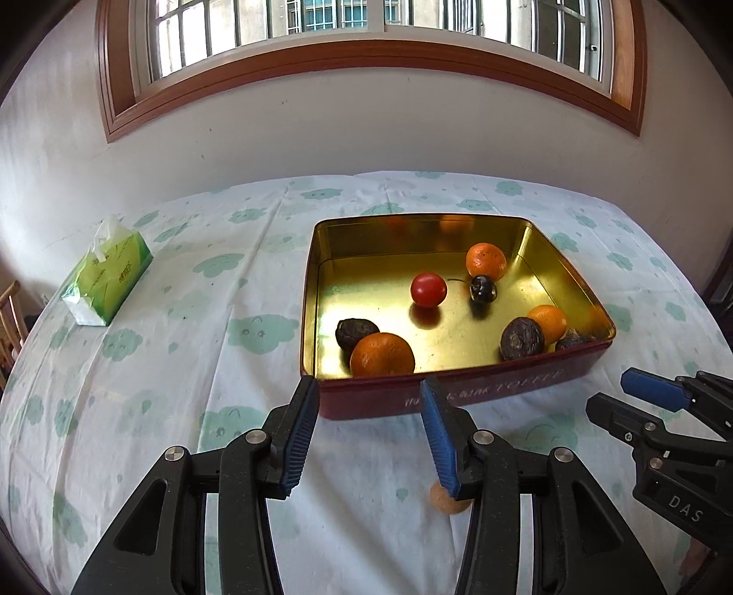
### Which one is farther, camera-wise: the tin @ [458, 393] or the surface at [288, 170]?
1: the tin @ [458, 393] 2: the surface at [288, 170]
2

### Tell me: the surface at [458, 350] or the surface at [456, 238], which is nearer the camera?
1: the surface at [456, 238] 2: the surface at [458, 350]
2

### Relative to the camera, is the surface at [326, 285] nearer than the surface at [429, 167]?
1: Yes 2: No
1

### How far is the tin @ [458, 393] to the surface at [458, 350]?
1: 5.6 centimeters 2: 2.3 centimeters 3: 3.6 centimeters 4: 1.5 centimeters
1

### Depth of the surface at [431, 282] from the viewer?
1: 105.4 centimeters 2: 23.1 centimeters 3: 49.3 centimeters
2

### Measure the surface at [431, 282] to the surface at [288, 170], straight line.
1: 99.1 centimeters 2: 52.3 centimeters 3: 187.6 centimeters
2

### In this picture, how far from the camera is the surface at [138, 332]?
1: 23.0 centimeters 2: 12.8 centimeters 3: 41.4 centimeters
1

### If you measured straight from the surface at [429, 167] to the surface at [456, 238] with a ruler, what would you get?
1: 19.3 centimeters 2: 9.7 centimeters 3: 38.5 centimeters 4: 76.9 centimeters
3

